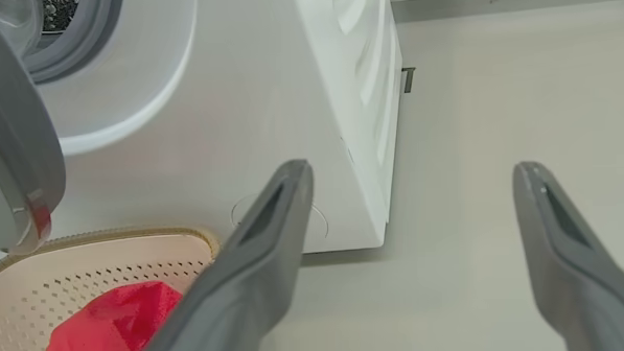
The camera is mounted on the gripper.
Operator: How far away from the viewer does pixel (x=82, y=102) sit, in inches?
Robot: 20.4 in.
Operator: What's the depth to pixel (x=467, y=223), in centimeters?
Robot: 61.0 cm.
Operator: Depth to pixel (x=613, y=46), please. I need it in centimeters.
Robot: 78.1 cm.
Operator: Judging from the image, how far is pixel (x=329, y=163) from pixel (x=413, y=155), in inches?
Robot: 10.2 in.
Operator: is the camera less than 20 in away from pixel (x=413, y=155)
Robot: No.
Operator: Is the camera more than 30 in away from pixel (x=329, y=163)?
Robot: No.
